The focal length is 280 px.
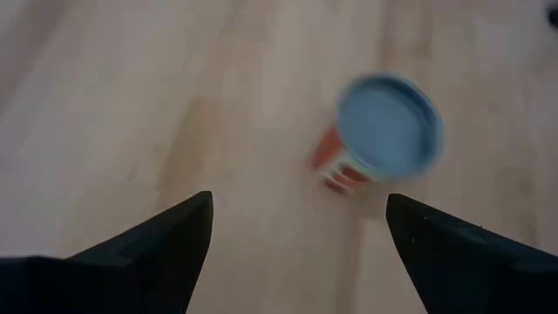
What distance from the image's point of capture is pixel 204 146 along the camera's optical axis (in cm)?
20.0

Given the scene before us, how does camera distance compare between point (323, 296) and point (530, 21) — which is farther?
point (530, 21)

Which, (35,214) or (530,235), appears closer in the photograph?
(35,214)

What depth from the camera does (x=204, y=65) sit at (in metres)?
0.220

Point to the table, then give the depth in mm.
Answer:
(296,204), 198 mm

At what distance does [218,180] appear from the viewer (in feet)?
0.638

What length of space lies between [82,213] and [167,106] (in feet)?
0.289

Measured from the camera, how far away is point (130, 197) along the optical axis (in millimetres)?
181

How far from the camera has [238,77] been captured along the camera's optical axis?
0.222 m

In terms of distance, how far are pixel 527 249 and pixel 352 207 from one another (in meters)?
0.140

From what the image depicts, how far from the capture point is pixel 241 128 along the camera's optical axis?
0.209 metres

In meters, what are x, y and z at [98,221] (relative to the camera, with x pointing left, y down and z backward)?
(0.113, 0.039, -0.173)

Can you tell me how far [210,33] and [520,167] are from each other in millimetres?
289

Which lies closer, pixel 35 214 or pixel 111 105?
pixel 35 214

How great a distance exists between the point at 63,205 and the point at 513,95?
1.254ft

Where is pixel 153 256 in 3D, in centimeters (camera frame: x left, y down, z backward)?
(2.9, 2.2, -6.3)

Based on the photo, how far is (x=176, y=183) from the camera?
18.9 cm

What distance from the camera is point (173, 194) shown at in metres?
0.186
